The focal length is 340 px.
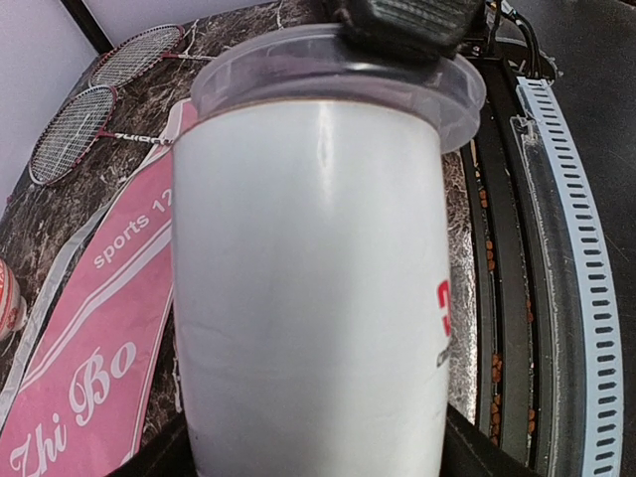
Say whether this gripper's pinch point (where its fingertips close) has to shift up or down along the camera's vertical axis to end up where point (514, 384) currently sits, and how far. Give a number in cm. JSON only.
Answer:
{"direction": "down", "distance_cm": 4.8}

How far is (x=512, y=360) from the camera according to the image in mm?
203

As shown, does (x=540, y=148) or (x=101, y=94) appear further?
(x=101, y=94)

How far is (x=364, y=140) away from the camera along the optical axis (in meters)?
0.05

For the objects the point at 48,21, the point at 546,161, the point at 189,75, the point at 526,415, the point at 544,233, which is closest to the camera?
the point at 526,415

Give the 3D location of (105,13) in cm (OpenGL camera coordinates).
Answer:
(-48.7, 54.1, -58.8)

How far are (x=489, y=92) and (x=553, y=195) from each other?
0.14m

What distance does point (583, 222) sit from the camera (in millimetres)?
227

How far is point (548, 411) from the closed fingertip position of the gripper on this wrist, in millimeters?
198

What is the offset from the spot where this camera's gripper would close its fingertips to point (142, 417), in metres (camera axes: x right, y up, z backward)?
(-0.141, -0.094, -0.141)

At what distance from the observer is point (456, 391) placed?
204mm

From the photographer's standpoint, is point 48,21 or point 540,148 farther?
point 48,21

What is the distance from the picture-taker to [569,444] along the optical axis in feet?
0.53

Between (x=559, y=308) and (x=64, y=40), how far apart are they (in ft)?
3.20

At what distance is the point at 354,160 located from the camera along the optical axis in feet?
0.17

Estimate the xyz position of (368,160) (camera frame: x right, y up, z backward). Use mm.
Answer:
(9, 12, -52)

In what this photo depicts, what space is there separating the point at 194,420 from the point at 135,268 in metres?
0.28

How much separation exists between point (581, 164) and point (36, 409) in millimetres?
606

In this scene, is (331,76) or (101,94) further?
(101,94)

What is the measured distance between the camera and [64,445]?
0.765 ft

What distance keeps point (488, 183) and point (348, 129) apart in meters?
0.26

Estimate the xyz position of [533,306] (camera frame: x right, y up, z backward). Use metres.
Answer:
(0.169, -0.050, -0.217)

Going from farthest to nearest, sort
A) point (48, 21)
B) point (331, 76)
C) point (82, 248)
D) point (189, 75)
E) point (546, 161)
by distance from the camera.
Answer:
point (48, 21), point (189, 75), point (82, 248), point (546, 161), point (331, 76)

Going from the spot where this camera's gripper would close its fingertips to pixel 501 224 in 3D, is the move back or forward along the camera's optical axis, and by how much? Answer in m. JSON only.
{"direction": "forward", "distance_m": 0.156}

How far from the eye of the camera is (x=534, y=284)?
0.22 meters

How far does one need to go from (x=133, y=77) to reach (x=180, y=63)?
0.10 metres

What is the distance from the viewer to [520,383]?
195mm
